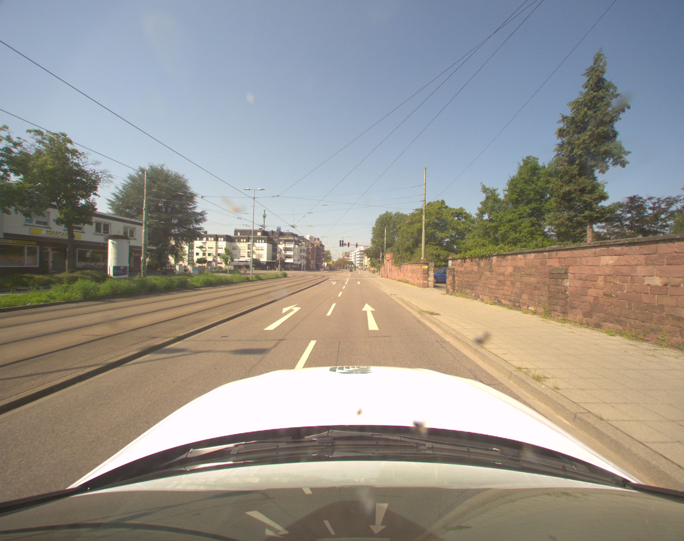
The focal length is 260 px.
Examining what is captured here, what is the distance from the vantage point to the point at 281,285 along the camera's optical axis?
22.1m

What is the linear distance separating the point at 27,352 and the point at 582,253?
11734 mm

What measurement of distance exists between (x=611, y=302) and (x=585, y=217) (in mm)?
10072

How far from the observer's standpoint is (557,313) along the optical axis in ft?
22.1

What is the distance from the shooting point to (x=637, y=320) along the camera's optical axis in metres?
4.91

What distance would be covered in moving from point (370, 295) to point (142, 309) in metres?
10.6

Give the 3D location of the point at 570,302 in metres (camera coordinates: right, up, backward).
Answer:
(5.68, -0.83, -6.51)

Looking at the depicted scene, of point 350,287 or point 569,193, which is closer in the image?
point 569,193

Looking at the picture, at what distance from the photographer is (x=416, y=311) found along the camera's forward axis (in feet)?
28.9

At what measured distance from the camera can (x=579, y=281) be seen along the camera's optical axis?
6.25 metres

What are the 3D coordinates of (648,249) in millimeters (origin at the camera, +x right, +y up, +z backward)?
(5622, 353, -4766)

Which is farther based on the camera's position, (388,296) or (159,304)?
(388,296)

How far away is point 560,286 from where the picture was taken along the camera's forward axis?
668 cm

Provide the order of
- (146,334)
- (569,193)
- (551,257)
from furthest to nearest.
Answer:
(569,193), (551,257), (146,334)

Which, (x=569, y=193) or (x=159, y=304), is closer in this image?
(x=159, y=304)

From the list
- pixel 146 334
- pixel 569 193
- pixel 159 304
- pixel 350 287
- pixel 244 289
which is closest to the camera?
pixel 146 334

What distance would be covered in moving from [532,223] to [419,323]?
32.5 metres

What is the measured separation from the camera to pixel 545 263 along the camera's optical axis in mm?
7407

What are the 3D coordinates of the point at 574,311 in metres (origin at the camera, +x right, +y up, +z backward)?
(5.66, -1.04, -6.38)

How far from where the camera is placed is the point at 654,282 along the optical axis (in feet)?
15.4

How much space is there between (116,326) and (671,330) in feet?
38.9

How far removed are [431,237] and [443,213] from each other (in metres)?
4.35

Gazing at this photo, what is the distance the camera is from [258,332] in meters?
6.49
